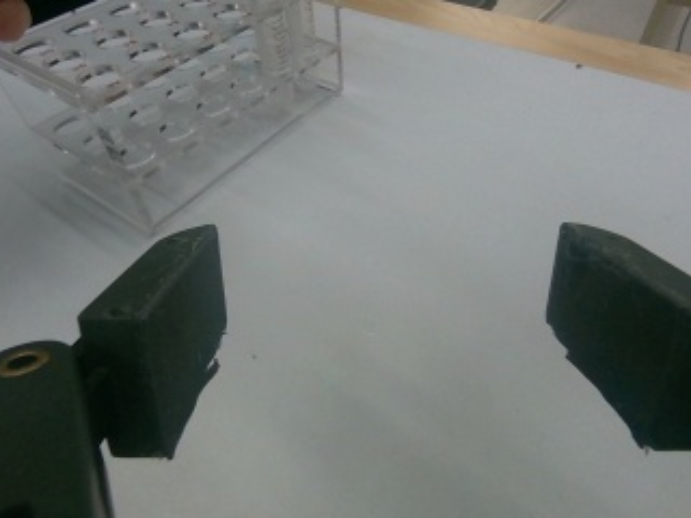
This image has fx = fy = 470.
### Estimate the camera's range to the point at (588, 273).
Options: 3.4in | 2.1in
3.4in

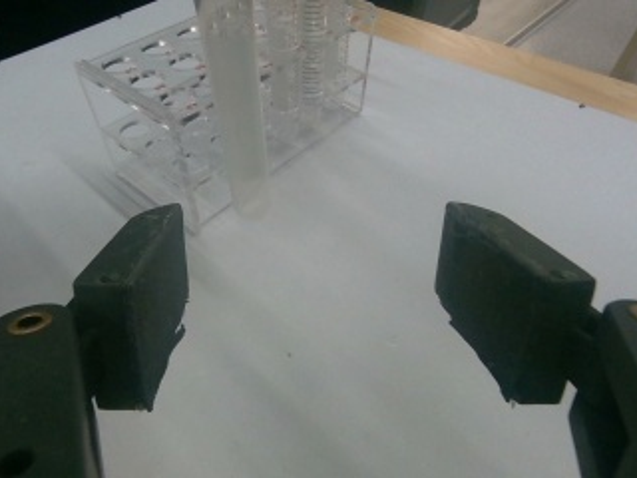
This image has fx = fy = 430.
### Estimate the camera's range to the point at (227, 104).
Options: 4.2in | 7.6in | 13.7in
7.6in

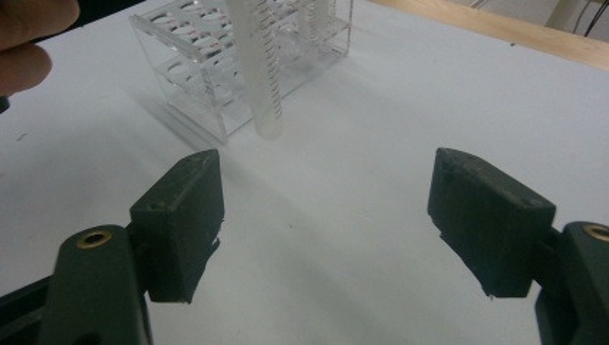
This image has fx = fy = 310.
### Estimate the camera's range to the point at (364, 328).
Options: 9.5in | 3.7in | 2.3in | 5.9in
5.9in

